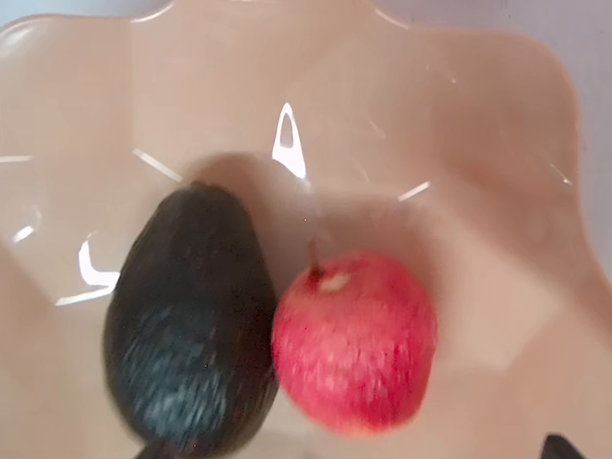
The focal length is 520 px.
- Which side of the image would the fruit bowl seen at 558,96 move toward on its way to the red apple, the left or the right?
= left
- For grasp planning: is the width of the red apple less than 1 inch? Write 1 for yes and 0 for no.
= 0
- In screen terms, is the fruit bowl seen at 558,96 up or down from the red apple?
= up
